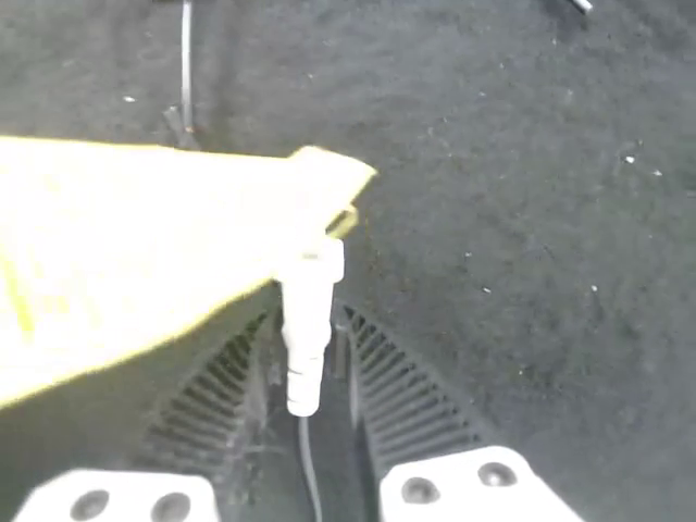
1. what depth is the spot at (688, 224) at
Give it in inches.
6.6 inches
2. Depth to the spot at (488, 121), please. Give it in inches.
6.2 inches
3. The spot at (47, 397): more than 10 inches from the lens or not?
No
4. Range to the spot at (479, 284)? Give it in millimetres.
158 millimetres
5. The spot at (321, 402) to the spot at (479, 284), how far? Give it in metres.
0.062 metres
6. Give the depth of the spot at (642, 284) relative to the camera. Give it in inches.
6.5 inches
